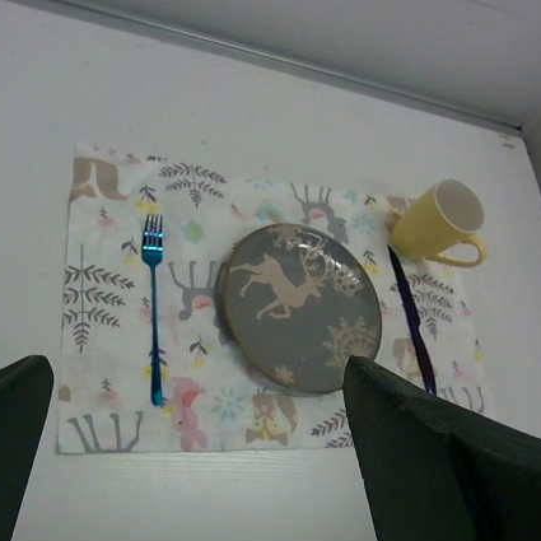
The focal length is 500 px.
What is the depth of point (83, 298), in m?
0.518
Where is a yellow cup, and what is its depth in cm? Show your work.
Pixel: (444, 217)
Opposite edges: (402, 214), (480, 227)
Apparent size = sqrt((480 - 402)^2 + (227 - 214)^2) = 79 px
Real size: about 9.6 cm
Depth = focal length * real size / apparent size = 500 * 9.6 / 79 = 60.8 cm
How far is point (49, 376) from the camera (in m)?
0.149
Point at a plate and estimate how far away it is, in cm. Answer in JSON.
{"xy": [301, 299], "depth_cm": 60.3}
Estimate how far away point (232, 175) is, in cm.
64.0
